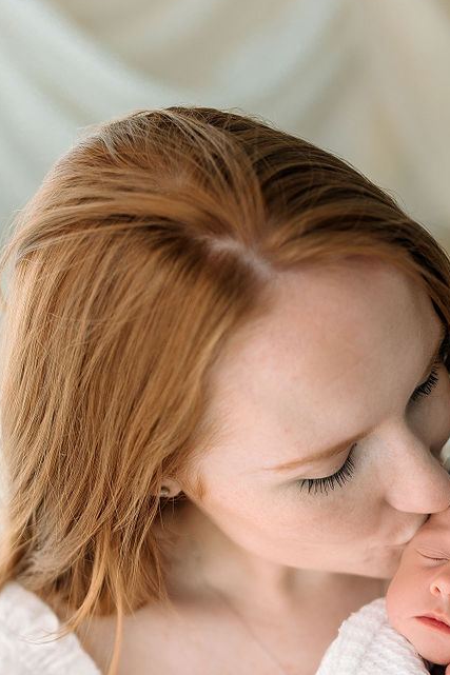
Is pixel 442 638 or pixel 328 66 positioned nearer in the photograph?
pixel 442 638

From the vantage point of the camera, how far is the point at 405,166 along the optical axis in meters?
2.77

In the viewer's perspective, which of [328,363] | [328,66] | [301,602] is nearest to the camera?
[328,363]

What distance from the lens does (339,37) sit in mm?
2632

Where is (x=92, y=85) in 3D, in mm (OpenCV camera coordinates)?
(-219, -415, 2239)

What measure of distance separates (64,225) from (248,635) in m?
0.38

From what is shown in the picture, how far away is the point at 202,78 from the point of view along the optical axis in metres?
2.49

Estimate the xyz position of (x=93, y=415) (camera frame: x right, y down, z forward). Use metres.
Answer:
(-0.09, 0.06, 0.92)

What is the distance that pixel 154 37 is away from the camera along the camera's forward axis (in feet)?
7.89

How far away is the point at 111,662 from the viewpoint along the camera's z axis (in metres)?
1.00

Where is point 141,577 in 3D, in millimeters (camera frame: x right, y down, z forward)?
(-67, 192, 1010)

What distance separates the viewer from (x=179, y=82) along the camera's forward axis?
246cm

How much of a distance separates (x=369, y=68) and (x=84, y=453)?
74.5 inches

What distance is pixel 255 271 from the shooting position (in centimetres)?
86

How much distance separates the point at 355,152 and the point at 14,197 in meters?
0.79

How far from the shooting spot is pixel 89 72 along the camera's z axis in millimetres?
2219

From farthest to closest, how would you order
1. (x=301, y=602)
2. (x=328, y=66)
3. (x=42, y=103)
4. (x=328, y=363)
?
1. (x=328, y=66)
2. (x=42, y=103)
3. (x=301, y=602)
4. (x=328, y=363)

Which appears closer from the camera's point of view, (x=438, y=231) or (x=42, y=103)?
(x=42, y=103)

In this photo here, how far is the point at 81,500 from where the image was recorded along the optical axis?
944 millimetres

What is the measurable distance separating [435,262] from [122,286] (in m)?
0.23

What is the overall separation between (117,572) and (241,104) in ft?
5.52

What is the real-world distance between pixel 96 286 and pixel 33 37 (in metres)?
1.40
